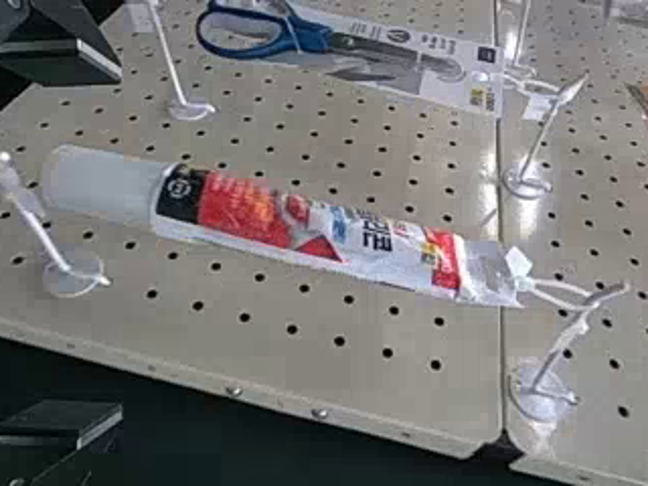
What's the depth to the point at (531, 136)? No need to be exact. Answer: Somewhere near 39 centimetres.
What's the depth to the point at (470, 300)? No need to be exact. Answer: Somewhere near 17 centimetres.
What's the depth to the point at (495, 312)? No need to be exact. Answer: Somewhere near 28 centimetres.
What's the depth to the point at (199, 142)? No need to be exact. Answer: Somewhere near 35 centimetres.
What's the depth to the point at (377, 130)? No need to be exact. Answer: Somewhere near 38 centimetres.
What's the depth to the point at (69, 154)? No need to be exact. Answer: Somewhere near 19 centimetres.
